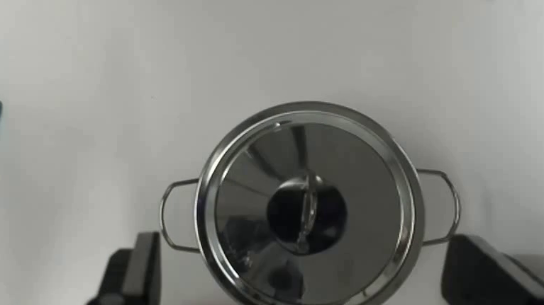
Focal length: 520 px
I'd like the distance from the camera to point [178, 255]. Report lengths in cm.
29.4 cm
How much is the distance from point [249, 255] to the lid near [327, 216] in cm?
4.0 cm
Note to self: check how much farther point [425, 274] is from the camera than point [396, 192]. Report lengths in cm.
6.5 cm
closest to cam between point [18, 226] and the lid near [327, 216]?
The lid near [327, 216]
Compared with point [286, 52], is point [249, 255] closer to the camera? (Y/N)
Y
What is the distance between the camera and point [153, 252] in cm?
13.7 cm
